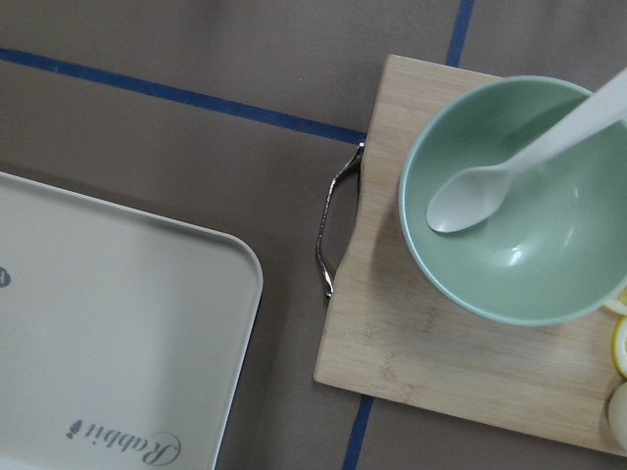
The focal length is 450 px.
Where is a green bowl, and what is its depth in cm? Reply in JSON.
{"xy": [545, 261], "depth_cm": 28.1}
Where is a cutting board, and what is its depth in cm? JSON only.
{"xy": [397, 343], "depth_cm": 32.0}
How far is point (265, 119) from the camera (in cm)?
33.3
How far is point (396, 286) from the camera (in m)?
0.32
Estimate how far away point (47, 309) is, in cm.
34.0
